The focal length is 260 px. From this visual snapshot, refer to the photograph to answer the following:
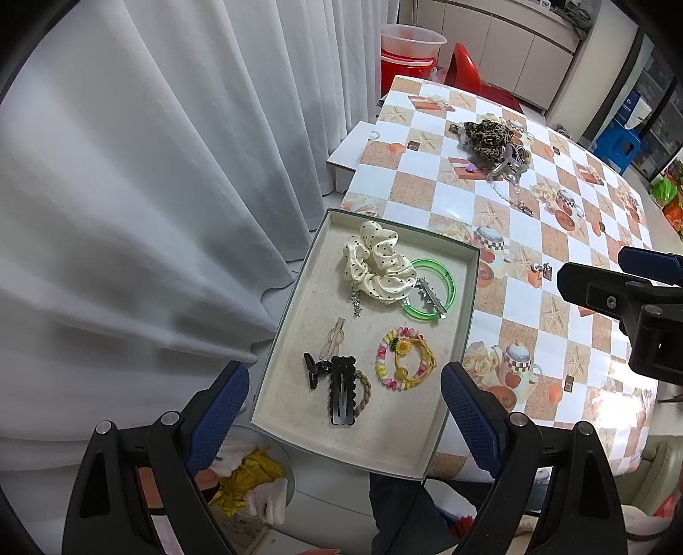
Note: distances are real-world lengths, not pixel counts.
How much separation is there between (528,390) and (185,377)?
710mm

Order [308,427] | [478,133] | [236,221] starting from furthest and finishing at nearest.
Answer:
[236,221]
[478,133]
[308,427]

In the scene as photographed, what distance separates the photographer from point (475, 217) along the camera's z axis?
35.9 centimetres

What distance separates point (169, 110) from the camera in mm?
239

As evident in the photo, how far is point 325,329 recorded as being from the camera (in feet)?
1.060

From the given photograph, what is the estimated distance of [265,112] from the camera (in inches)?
17.35

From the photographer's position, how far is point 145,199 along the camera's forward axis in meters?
0.307

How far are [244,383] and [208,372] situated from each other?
683 millimetres

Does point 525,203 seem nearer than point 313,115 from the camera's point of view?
Yes

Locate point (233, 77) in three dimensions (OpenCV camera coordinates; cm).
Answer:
(-18.4, -35.6, 30.1)

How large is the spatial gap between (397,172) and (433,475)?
44.9 centimetres

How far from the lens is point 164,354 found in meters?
0.459

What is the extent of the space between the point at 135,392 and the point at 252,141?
553 mm

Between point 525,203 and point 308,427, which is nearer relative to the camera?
point 308,427

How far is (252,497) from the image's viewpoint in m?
0.539

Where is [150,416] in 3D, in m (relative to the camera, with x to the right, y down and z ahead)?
(-0.411, 0.266, 0.400)

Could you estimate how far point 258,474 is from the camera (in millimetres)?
686

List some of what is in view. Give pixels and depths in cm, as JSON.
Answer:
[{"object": "tray", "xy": [468, 294], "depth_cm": 31.1}]
